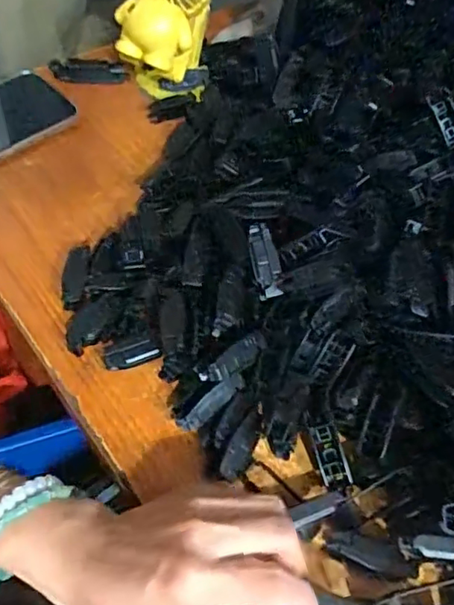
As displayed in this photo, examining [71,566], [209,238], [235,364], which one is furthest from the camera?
[209,238]

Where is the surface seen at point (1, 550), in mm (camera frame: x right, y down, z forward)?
(-118, 129, 287)

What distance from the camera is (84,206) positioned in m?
0.448

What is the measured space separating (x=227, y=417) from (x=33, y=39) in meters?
0.737

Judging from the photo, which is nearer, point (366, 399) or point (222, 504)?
point (222, 504)

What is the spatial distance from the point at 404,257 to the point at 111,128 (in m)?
0.284

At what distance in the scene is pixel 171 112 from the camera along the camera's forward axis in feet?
1.699

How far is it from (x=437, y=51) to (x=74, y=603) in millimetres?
486

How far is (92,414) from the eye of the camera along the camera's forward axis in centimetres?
35.3

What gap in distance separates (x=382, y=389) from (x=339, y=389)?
0.026 m

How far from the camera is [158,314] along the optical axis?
14.41 inches

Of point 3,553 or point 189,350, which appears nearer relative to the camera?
point 3,553

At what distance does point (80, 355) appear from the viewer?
368 mm

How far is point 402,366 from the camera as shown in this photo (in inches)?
13.74

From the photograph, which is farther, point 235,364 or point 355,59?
point 355,59

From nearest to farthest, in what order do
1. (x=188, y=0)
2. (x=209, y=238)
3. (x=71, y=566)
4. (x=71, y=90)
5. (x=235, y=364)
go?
(x=71, y=566), (x=235, y=364), (x=209, y=238), (x=188, y=0), (x=71, y=90)

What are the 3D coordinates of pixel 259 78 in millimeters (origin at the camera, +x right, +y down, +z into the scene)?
(28, -204, 496)

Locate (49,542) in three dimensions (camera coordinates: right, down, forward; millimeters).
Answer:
(-93, 124, 287)

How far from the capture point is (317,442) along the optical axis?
1.151 ft

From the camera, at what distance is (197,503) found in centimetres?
28.4

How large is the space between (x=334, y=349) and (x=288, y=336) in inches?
1.18

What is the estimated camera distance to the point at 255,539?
0.275m

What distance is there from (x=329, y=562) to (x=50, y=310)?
9.48 inches
